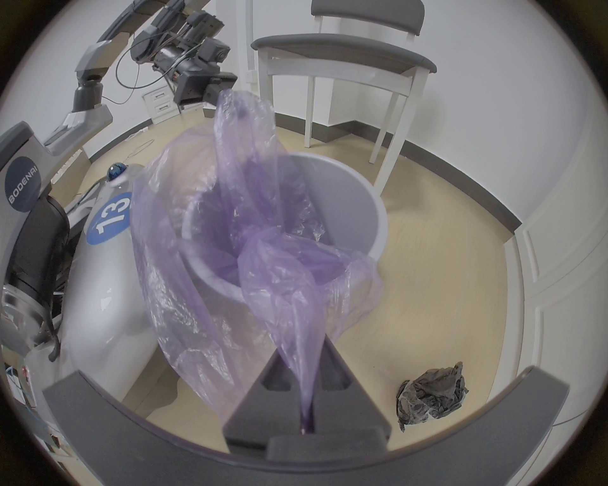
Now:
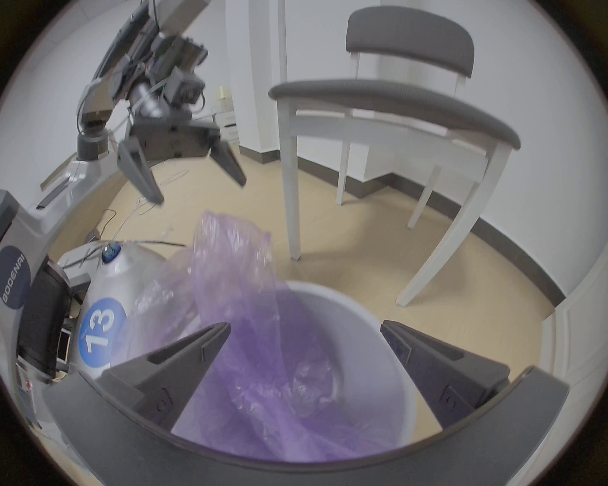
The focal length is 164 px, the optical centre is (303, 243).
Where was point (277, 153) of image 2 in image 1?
hidden
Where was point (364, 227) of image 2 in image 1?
hidden
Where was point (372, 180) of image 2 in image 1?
[337, 126]
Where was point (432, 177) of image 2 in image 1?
[385, 120]
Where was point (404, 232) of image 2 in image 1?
[366, 165]
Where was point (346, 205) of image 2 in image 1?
[314, 147]
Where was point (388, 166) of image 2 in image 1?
[351, 114]
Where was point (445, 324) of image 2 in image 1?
[408, 228]
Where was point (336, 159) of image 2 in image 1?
[302, 108]
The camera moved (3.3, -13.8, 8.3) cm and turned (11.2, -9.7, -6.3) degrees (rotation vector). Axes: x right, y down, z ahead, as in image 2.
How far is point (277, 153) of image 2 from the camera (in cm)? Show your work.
Same point in image 1: hidden, so can't triangulate
Depth ≈ 116.3 cm
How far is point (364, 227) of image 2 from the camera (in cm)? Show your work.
Same point in image 1: hidden, so can't triangulate
Depth ≈ 61.0 cm
